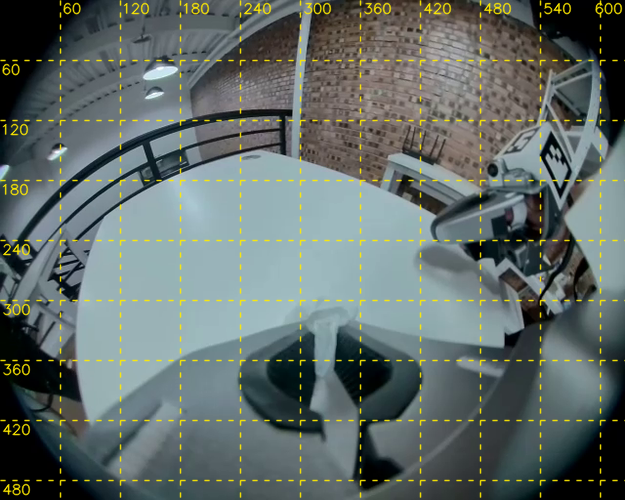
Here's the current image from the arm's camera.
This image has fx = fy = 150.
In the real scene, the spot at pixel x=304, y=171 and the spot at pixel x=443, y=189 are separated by 75.3 cm, point to point.
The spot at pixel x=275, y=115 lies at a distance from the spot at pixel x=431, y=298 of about 193.3 cm.
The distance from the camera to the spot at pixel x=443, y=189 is 60.2 cm.
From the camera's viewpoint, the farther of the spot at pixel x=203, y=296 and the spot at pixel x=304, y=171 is the spot at pixel x=304, y=171.
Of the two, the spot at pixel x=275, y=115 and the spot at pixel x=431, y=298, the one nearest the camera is the spot at pixel x=431, y=298.
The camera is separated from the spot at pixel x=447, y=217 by 12.3 cm.
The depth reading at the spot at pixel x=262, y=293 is 13.2 cm.
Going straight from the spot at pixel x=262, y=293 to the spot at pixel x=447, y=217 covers 20.4 cm.
